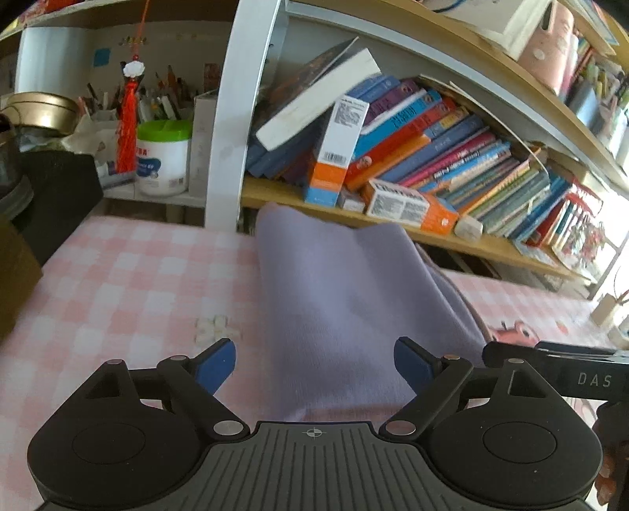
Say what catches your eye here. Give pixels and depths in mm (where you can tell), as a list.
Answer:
- folded lilac knit garment (346, 299)
- green-lidded tub (163, 157): 331 mm

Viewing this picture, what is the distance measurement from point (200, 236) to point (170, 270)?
70 mm

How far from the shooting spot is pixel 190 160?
356mm

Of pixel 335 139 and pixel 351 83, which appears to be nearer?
pixel 351 83

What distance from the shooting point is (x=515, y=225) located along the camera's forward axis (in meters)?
0.50

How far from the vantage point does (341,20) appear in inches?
11.87

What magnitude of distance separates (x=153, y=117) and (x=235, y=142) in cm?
21.9

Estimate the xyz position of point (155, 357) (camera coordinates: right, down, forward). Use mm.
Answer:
(-118, 63, 188)

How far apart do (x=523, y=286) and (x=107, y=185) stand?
0.72m

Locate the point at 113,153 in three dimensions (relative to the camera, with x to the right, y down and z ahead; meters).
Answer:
(-0.331, -0.195, 0.371)

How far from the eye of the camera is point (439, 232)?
41.1cm

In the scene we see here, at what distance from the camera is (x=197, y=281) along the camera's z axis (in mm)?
264

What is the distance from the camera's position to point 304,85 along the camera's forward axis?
26.6cm

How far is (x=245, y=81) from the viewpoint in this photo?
243mm

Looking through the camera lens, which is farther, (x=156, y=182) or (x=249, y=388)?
(x=156, y=182)

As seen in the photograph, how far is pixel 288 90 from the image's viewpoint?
29.5 centimetres

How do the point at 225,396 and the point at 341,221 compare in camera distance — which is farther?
the point at 341,221

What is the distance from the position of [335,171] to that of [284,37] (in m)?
0.33
